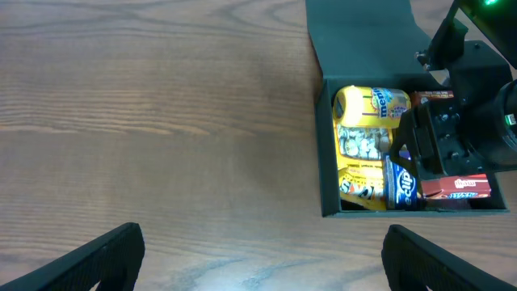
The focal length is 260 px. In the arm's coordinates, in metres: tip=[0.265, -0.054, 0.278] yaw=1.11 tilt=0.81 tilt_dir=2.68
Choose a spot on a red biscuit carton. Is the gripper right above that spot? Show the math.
Red biscuit carton: pixel (456, 187)
Where the gripper would land: (260, 241)
Offset right in the picture ≈ 0.230 m
Offset up in the picture ≈ 0.060 m
Picture right, in the arm's axes = (cos(yaw), sin(yaw)) = (cos(1.11), sin(1.11)) = (0.445, 0.896)
Picture up, in the arm's axes = (-sin(yaw), cos(yaw)) = (-0.896, 0.445)
Move = offset right × picture right + offset up × picture up = 0.230 × (0.445, 0.896) + 0.060 × (-0.896, 0.445) = (0.049, 0.233) m
Goal = tip + move = (0.265, -0.054) + (0.049, 0.233) = (0.314, 0.179) m
Length of the move = √(0.049² + 0.233²) = 0.238 m
Lined up (within 0.02 m)? 0.238 ≥ 0.02, so no
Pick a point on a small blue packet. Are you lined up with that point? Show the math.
Small blue packet: pixel (401, 194)
Where the gripper would land: (260, 241)
Offset right in the picture ≈ 0.179 m
Offset up in the picture ≈ 0.057 m
Picture right, in the arm's axes = (cos(yaw), sin(yaw)) = (cos(1.11), sin(1.11)) = (0.445, 0.896)
Picture up, in the arm's axes = (-sin(yaw), cos(yaw)) = (-0.896, 0.445)
Move = offset right × picture right + offset up × picture up = 0.179 × (0.445, 0.896) + 0.057 × (-0.896, 0.445) = (0.029, 0.186) m
Goal = tip + move = (0.265, -0.054) + (0.029, 0.186) = (0.294, 0.132) m
Length of the move = √(0.029² + 0.186²) = 0.188 m
Lined up (within 0.02 m)? 0.188 ≥ 0.02, so no
